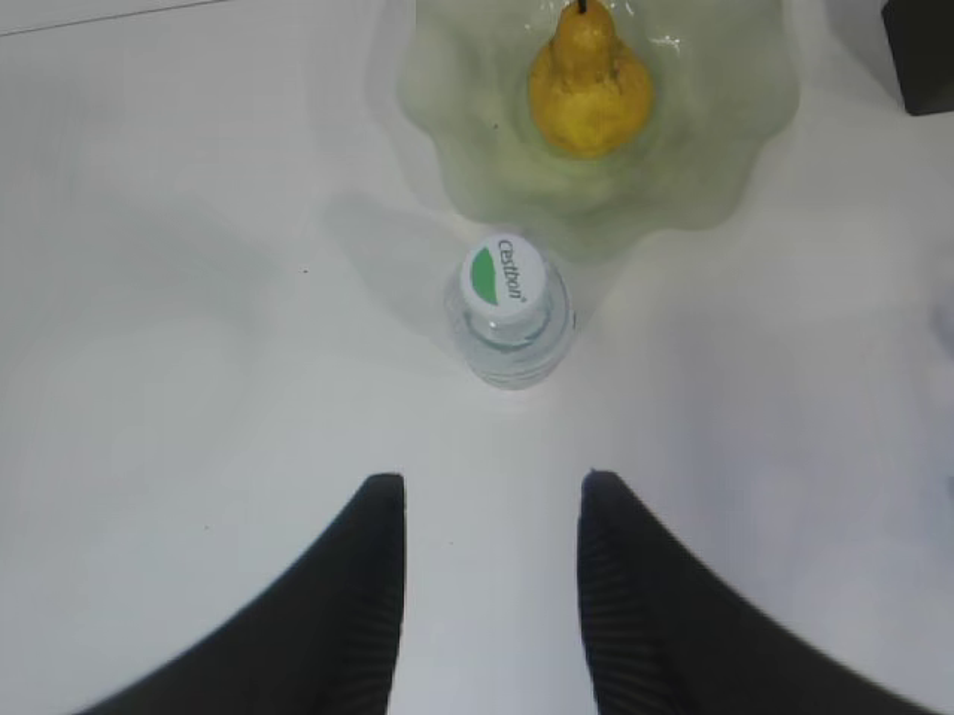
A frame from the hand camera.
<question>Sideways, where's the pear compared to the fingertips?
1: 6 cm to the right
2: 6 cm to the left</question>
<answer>1</answer>
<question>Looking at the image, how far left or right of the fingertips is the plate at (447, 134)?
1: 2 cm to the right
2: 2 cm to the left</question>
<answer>2</answer>
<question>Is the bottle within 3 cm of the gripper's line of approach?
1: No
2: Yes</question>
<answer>2</answer>
